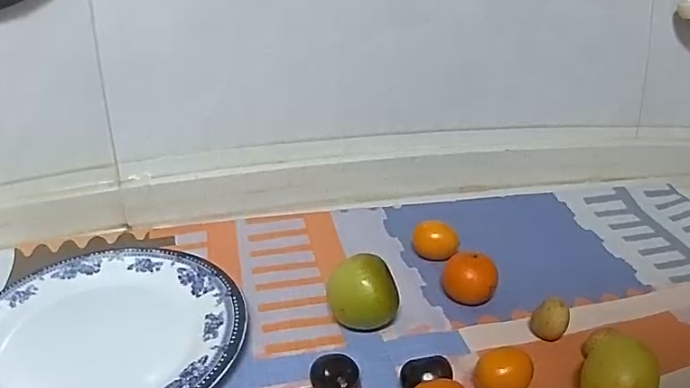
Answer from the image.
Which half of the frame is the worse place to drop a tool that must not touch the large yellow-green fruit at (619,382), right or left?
Right

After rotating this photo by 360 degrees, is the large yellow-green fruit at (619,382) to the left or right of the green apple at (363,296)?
Right

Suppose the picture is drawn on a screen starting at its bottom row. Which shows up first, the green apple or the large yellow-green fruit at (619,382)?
The large yellow-green fruit

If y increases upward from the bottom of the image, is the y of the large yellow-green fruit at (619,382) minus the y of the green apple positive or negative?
Negative

